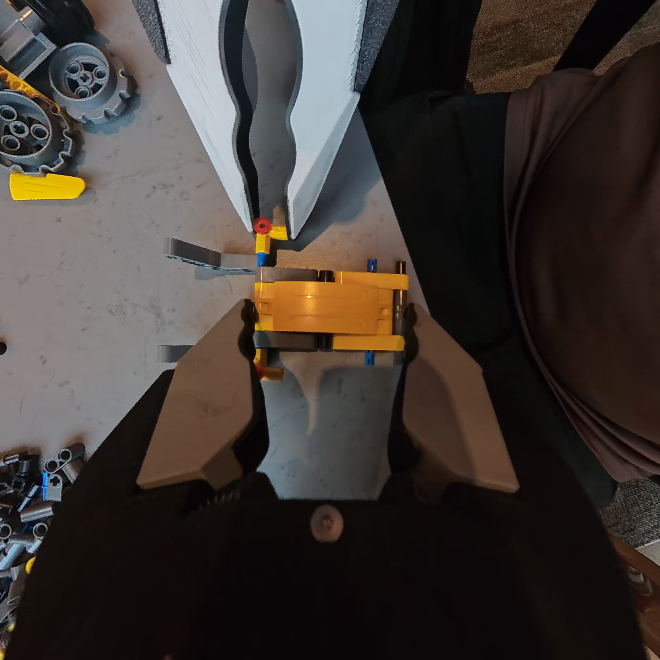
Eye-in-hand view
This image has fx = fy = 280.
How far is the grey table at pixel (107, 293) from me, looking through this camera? Looks like 151 millimeters.
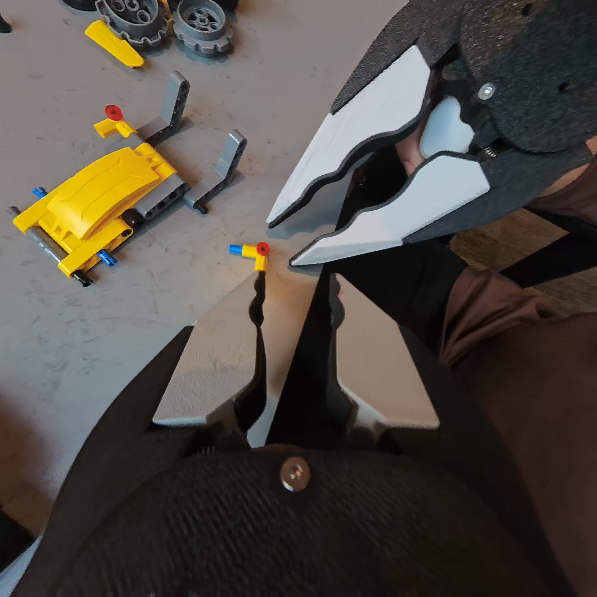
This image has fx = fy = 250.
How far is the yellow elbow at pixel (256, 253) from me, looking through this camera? Looks like 150 millimeters.
